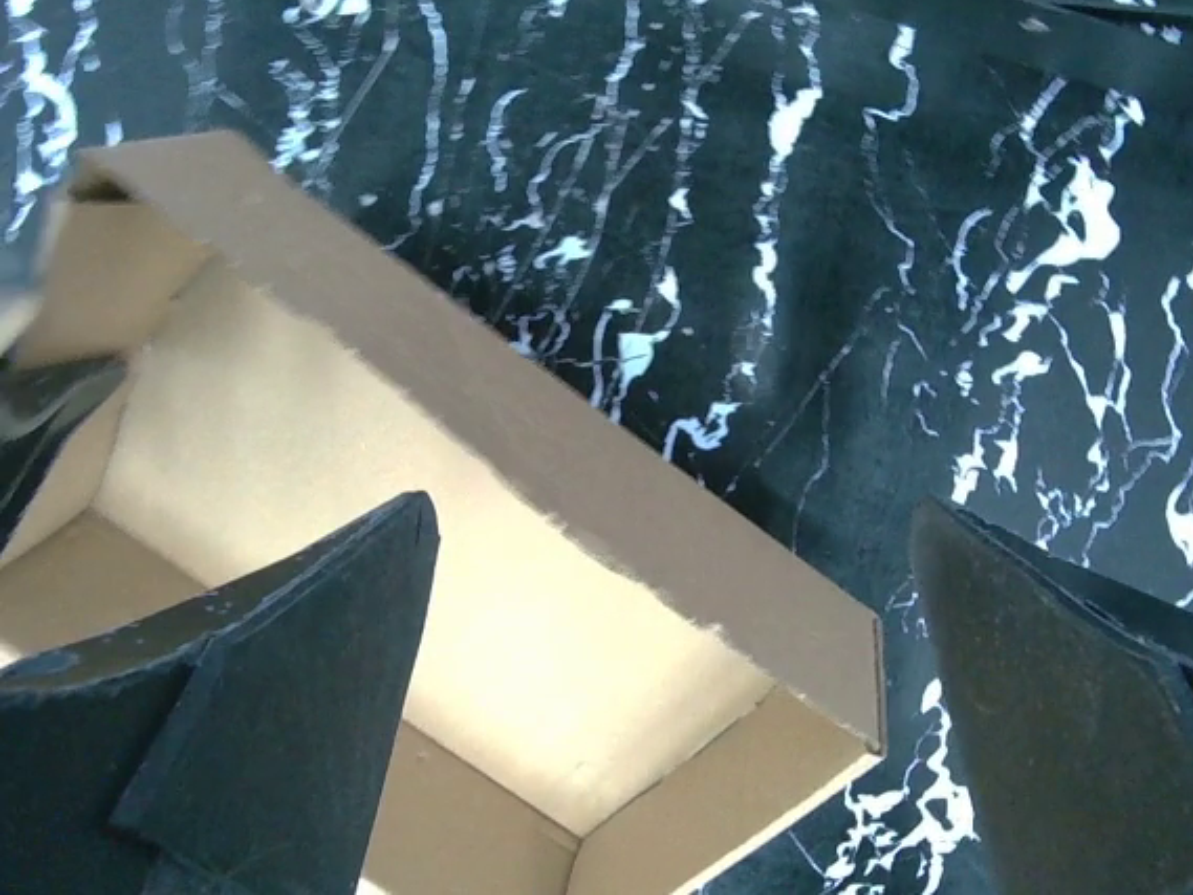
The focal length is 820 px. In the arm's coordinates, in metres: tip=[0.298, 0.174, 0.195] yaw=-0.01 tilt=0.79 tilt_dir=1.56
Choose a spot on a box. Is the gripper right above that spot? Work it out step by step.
Box: at (644, 686)
Spot straight below the gripper: (679, 410)
Offset right in the image ≈ -0.014 m
Offset up in the image ≈ -0.104 m
Image right, in the arm's axes = (cos(yaw), sin(yaw)) = (cos(-0.01), sin(-0.01)) = (1.000, -0.010)
Image up, in the arm's axes = (-sin(yaw), cos(yaw)) = (0.010, 1.000)
Move = offset right · image right + offset up · image up = -0.014 · (1.000, -0.010) + (-0.104) · (0.010, 1.000) = (-0.015, -0.104) m
Target = tip + move = (0.298, 0.174) + (-0.015, -0.104) = (0.283, 0.070) m
Length of the move = √((-0.015)² + (-0.104)²) = 0.105 m
Lined up (within 0.02 m)? 0.105 ≥ 0.02, so no
